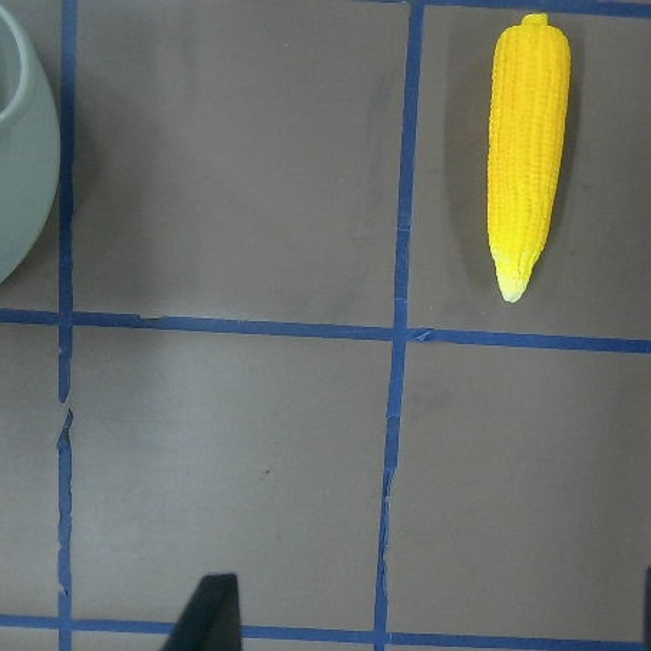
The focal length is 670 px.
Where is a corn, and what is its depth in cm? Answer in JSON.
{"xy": [531, 78], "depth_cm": 42.9}
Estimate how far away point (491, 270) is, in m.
0.487
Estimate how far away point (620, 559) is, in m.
0.515
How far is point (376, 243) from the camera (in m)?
0.484
